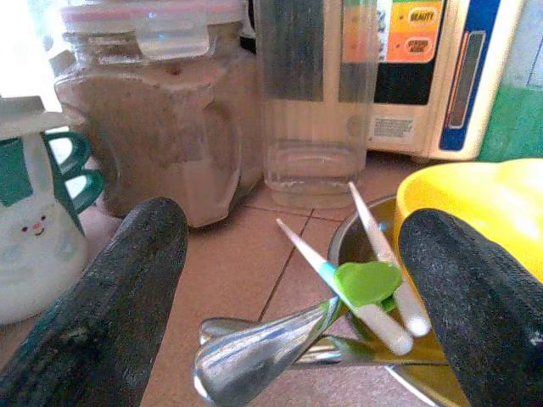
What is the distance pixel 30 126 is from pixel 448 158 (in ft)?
0.953

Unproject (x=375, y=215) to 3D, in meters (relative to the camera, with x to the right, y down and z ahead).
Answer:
(0.064, 0.008, 0.221)

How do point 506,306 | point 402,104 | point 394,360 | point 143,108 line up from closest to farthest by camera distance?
1. point 506,306
2. point 394,360
3. point 143,108
4. point 402,104

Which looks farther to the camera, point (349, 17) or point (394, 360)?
point (349, 17)

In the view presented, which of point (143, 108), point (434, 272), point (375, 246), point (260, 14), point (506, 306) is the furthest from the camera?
point (260, 14)

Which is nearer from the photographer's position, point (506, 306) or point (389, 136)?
point (506, 306)

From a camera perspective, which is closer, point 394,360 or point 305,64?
point 394,360

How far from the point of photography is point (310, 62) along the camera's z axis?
23.8 cm

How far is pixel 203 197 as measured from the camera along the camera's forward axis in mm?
229

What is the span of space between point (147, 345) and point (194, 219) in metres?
0.167

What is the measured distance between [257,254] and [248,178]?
6.3 centimetres

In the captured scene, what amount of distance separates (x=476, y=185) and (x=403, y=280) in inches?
4.19

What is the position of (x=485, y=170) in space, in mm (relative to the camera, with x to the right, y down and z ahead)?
(122, -19, 199)

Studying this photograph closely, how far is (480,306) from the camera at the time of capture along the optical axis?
0.068 meters

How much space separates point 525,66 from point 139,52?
0.255m

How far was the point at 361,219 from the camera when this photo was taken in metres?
0.186

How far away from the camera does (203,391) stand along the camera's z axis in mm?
91

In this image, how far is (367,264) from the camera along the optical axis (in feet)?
0.474

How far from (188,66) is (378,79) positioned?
0.156 m

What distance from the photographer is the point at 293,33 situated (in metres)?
0.228

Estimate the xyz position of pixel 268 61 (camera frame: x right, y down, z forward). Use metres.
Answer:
(-0.005, -0.099, 0.239)

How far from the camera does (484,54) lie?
0.245 m

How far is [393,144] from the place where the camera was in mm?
298
